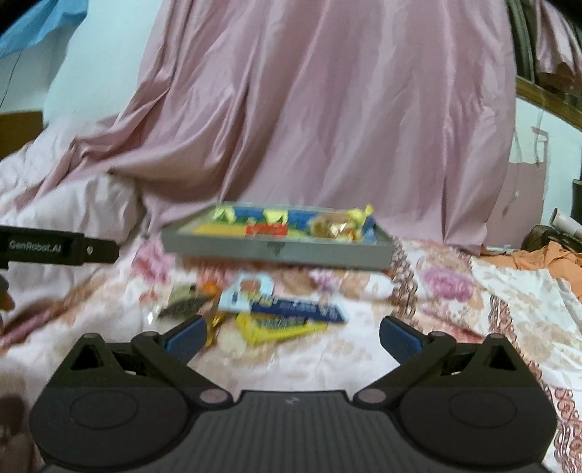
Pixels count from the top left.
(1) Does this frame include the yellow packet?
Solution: Yes.
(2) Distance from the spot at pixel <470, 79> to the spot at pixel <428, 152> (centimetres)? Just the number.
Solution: 27.4
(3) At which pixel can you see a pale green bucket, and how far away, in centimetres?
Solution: Not in the image.
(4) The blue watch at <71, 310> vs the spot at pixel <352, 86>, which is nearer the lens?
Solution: No blue watch in this image.
